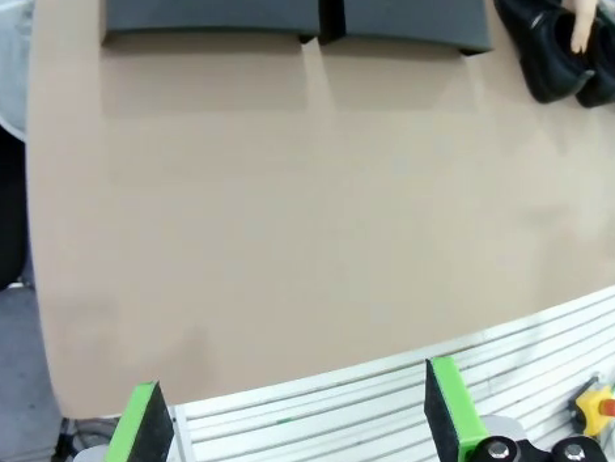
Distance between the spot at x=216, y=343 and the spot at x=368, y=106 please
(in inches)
roughly 12.4 inches

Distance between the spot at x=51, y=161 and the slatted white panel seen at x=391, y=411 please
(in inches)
roughly 21.6 inches

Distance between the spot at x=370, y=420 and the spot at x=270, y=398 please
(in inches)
roughly 6.0 inches

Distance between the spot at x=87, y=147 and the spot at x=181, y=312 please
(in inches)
roughly 7.3 inches

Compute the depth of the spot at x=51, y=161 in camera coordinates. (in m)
It's 0.406 meters away.

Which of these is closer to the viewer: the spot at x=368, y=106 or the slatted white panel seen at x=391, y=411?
Looks like the spot at x=368, y=106.

